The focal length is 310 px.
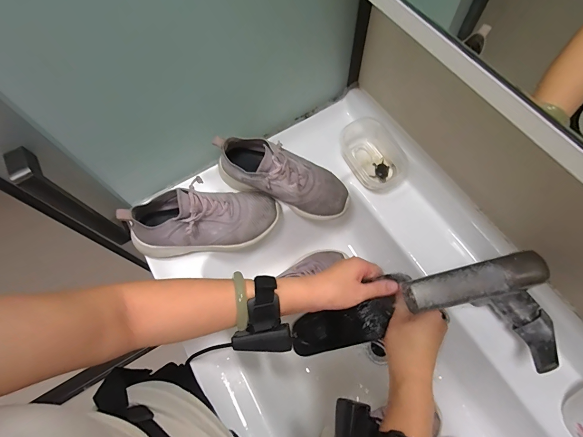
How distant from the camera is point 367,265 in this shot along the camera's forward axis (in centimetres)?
40.3

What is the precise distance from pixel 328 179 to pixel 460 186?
23.9 cm

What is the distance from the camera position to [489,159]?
0.512 meters

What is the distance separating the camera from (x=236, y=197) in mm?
506

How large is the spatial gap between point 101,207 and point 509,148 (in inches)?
26.62

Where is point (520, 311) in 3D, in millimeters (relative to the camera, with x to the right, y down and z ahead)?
(291, 118, 402)

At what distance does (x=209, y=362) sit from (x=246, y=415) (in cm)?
8.8

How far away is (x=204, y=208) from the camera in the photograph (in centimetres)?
45.9

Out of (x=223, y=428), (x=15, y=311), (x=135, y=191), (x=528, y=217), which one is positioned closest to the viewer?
(x=15, y=311)

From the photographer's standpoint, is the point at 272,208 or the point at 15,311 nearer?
the point at 15,311

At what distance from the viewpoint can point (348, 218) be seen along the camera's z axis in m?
0.622

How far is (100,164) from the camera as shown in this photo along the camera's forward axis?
0.529 metres

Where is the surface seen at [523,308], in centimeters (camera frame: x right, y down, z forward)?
(29.7, 11.5, 40.2)

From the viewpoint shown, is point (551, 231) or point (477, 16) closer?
point (551, 231)

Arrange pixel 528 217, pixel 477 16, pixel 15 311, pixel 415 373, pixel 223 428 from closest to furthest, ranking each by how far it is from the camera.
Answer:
pixel 15 311 < pixel 415 373 < pixel 223 428 < pixel 528 217 < pixel 477 16

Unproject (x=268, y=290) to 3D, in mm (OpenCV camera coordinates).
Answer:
(-26, 81, 351)

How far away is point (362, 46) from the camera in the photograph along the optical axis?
534 mm

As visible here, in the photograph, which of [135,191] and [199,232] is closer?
[199,232]

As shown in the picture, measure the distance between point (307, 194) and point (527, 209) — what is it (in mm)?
349

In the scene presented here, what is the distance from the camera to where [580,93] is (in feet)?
1.461

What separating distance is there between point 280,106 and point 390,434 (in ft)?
1.649

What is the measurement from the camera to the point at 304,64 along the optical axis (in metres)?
0.530

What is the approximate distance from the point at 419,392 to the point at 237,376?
0.832 ft
